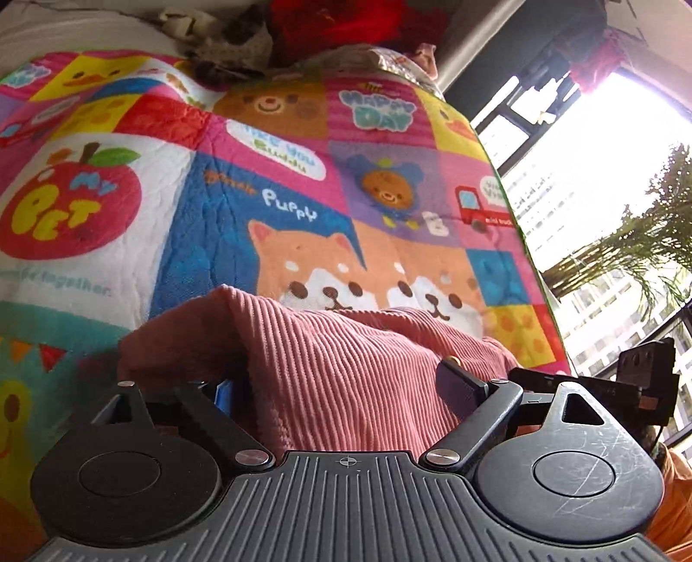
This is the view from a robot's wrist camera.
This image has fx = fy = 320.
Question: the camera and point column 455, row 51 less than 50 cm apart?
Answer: no

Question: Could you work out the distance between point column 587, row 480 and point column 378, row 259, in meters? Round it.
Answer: 0.32

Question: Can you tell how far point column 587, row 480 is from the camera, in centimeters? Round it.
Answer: 4

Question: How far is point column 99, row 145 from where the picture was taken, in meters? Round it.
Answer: 0.21

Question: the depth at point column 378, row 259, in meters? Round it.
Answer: 0.36

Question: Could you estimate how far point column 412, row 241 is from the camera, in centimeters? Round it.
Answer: 43

